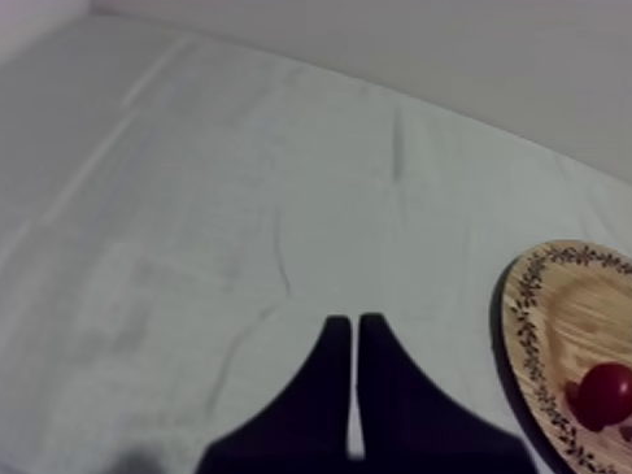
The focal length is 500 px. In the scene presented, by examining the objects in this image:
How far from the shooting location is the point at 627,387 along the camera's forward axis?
0.976 ft

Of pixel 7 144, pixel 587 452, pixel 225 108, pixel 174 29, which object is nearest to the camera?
pixel 587 452

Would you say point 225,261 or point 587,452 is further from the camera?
point 225,261

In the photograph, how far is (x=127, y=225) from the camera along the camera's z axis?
38.2 centimetres

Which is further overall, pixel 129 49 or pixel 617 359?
pixel 129 49

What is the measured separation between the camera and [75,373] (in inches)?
11.32

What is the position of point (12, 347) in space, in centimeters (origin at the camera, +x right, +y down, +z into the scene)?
(-20.5, 7.3, 28.6)

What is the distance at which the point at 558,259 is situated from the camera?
0.457 meters

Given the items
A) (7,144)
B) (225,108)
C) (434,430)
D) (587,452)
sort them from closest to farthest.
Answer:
(434,430), (587,452), (7,144), (225,108)

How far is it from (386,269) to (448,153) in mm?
225

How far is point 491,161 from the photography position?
0.582 metres

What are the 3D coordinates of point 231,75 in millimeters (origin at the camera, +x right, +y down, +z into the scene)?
(-104, -196, 585)

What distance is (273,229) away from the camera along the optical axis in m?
0.412

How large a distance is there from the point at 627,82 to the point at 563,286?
0.350 meters

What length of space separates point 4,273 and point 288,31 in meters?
0.476

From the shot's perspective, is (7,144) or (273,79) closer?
(7,144)

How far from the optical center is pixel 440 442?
67 millimetres

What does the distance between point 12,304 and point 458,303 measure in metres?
0.345

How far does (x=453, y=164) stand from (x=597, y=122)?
0.854 ft

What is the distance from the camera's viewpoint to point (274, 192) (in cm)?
44.7

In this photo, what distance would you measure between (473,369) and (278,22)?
1.658ft

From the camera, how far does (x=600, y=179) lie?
0.639 m

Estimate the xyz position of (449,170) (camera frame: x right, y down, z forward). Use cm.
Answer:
(14.8, -7.4, 54.1)
